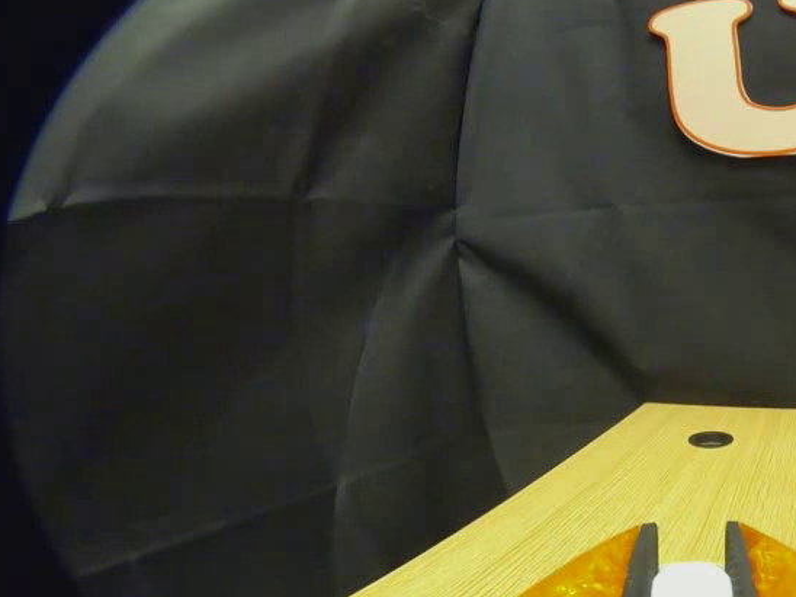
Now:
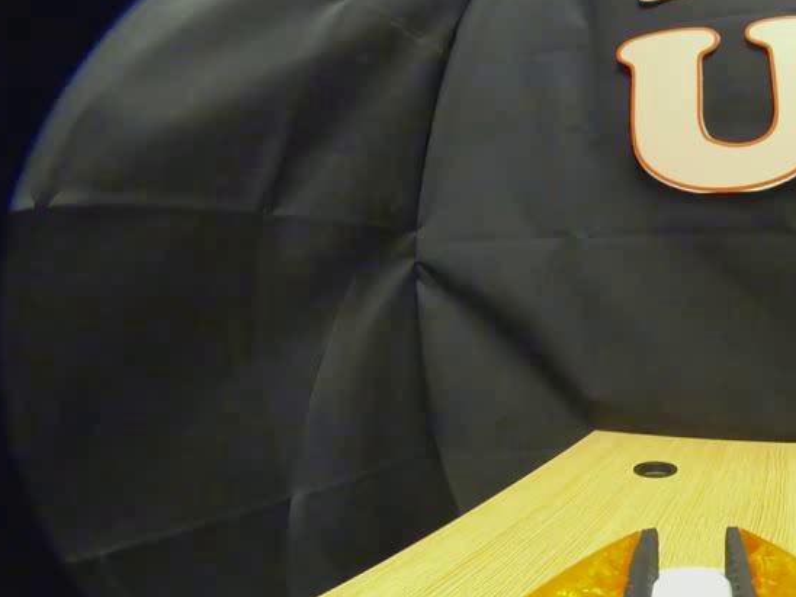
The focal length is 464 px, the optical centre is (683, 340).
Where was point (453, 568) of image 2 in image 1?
[509, 547]
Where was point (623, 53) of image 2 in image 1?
[655, 24]
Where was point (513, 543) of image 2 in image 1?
[571, 519]
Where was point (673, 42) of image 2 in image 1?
[705, 12]
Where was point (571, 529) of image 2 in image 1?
[631, 503]
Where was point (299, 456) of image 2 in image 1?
[344, 441]
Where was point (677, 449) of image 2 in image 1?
[732, 419]
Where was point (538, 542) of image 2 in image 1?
[597, 517]
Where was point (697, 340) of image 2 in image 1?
[750, 308]
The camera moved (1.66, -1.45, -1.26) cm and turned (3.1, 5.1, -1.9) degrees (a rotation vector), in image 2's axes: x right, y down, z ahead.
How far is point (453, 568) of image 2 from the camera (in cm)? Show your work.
Same point in image 1: (509, 547)
Lens distortion: too large to triangulate
Depth ≈ 30.0 cm
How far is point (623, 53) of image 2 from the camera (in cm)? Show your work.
Same point in image 1: (655, 24)
Lens distortion: too large to triangulate
Depth ≈ 59.4 cm
